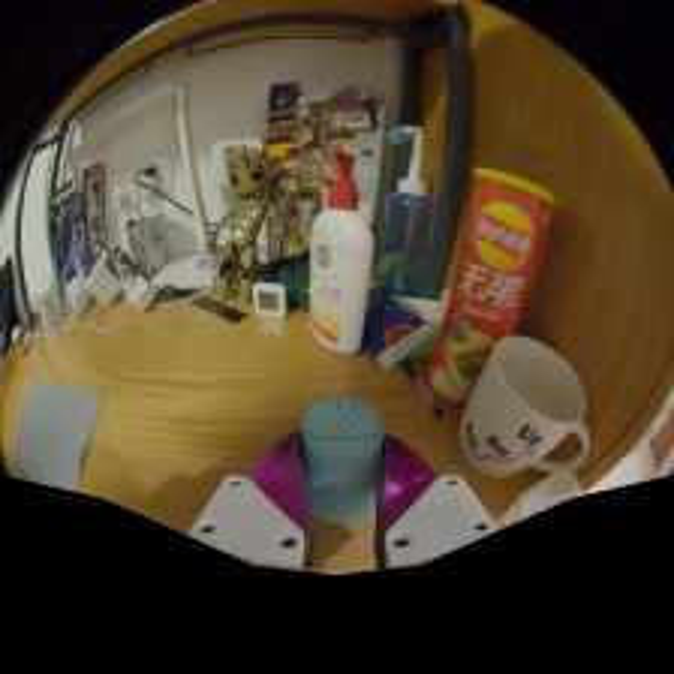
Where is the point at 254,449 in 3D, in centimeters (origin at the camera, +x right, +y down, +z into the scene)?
(-6.7, 9.1, 19.1)

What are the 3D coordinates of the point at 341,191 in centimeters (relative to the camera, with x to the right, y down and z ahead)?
(0.3, -12.7, 20.5)

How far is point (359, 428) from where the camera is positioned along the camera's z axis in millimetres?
130

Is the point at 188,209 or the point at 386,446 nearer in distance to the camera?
the point at 386,446

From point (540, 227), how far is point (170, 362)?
374 mm

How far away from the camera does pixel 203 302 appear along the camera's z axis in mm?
362

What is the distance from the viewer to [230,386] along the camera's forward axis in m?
0.242

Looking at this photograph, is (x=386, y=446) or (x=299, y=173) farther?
(x=299, y=173)

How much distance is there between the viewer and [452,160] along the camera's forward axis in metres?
0.252

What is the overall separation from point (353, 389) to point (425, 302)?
0.182 meters

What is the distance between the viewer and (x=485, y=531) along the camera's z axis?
56 mm

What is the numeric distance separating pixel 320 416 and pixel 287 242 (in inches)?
14.41

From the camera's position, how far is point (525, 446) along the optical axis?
0.426 ft

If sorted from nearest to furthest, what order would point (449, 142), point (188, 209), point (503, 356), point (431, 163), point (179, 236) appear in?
1. point (503, 356)
2. point (449, 142)
3. point (431, 163)
4. point (188, 209)
5. point (179, 236)

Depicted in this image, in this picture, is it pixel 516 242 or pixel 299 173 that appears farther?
pixel 299 173

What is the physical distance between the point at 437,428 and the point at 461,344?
0.079 meters

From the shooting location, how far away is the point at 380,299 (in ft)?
1.118

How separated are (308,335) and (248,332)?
0.076 meters

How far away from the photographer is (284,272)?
15.17 inches

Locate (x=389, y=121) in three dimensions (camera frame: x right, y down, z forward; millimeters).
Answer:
(92, -378, 340)

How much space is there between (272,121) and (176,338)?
1.178 ft

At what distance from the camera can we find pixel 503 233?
0.467 feet

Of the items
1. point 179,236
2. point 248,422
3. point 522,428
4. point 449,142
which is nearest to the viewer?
point 522,428
